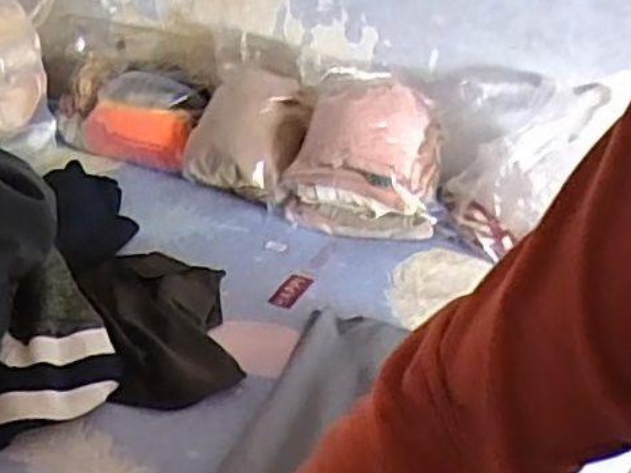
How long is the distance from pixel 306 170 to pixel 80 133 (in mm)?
410

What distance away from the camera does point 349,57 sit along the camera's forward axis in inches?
47.24

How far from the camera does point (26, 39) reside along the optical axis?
1161mm

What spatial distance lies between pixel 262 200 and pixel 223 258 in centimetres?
15.1

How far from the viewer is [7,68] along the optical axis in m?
1.119

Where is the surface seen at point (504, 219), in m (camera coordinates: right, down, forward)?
(0.228, -0.022, 1.067)

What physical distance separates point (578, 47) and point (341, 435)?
0.815m

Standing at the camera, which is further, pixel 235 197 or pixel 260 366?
pixel 235 197

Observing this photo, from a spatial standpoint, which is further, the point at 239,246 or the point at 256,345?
the point at 239,246

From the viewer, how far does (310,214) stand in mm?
1111

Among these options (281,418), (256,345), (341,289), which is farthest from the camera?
(341,289)

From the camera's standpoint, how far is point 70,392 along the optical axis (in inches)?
28.50

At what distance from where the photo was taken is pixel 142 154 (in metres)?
1.239

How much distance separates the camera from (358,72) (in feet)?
3.893

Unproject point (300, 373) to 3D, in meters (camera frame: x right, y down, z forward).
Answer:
(-0.018, 0.137, 0.828)

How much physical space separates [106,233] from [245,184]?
0.214 meters

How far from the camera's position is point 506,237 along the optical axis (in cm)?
107.2

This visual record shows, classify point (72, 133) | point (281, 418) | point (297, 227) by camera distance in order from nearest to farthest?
1. point (281, 418)
2. point (297, 227)
3. point (72, 133)

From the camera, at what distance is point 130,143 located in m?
1.231

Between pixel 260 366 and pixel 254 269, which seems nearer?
pixel 260 366

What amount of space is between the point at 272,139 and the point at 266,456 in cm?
51.3

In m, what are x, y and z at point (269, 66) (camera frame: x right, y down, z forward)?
(-0.070, -0.249, 1.199)

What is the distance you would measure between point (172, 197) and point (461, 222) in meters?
0.398
